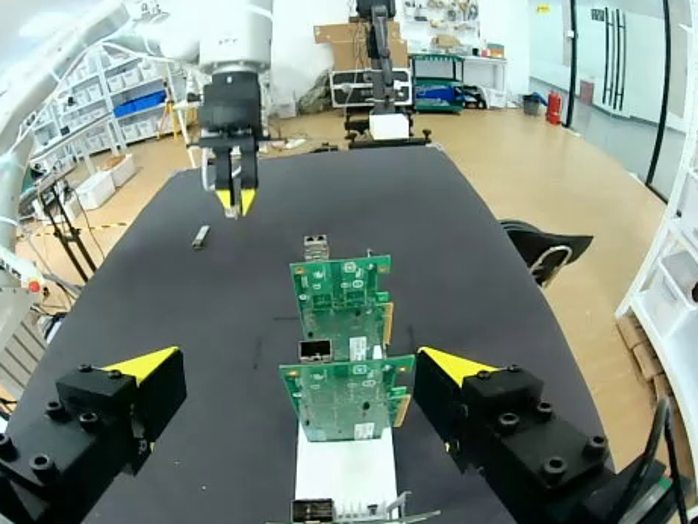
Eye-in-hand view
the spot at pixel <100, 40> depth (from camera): 1 ft.
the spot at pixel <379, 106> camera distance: 7 ft.
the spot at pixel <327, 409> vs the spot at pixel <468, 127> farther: The spot at pixel <468, 127>.
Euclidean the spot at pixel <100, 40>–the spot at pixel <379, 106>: 7 ft.
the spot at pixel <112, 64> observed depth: 9 ft.
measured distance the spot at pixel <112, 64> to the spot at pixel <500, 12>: 17 ft.
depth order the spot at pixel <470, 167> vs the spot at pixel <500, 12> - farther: The spot at pixel <500, 12>.
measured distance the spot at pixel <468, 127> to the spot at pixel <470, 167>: 3 ft.
